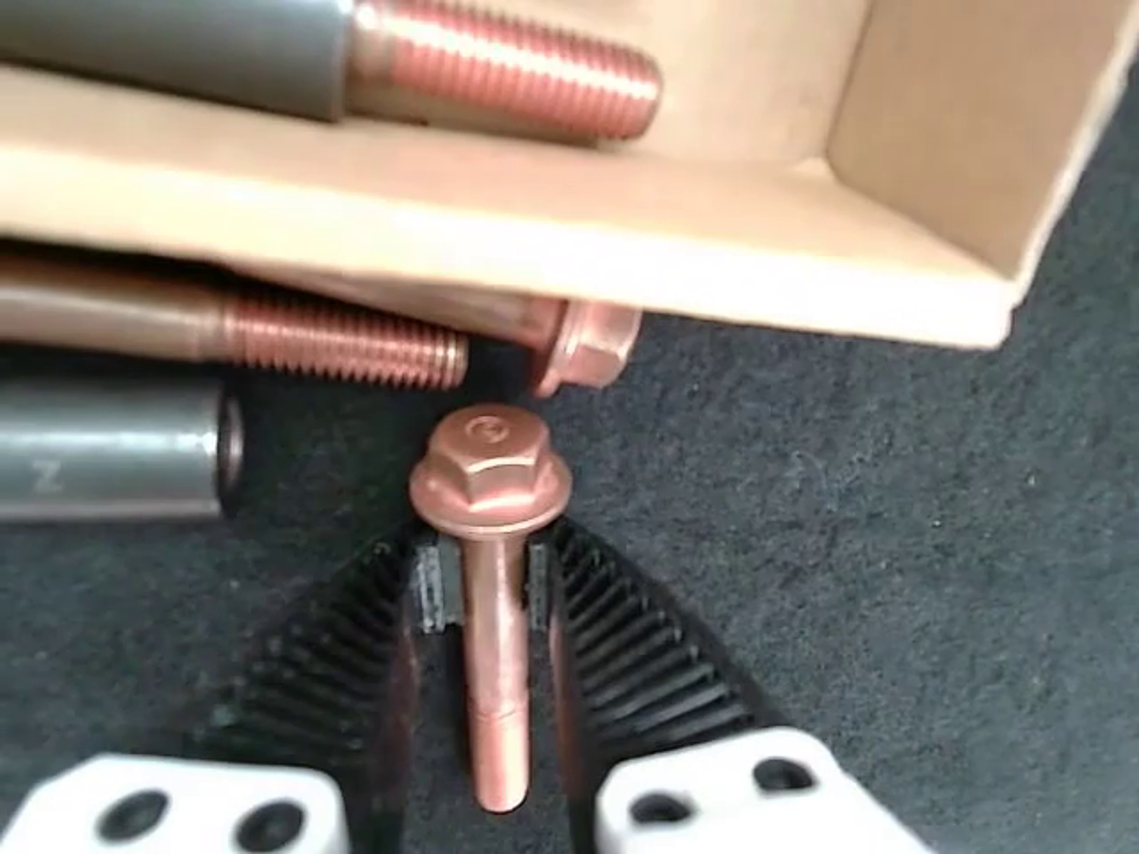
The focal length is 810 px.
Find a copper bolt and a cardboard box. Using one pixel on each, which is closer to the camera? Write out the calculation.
Copper bolt: pixel (436, 48), depth ≈ 9.2 cm
Cardboard box: pixel (856, 168), depth ≈ 11.3 cm
Depths: 9.2 < 11.3
Answer: copper bolt
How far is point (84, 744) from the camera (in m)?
0.154
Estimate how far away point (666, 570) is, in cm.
15.4
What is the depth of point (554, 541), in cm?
12.0
